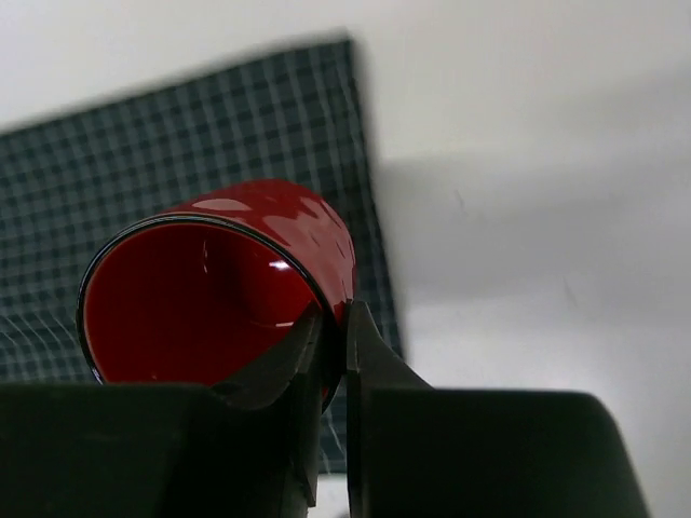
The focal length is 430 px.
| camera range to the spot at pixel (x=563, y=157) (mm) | 255 |
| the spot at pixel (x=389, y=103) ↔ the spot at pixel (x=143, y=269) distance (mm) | 186 |
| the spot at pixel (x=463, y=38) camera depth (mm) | 257 |
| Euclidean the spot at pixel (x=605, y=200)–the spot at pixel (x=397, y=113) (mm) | 137 |
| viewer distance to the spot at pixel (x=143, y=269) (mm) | 155 |
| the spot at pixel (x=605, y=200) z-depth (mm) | 253 |
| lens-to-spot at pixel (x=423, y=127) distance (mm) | 270 |
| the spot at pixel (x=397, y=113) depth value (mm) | 272 |
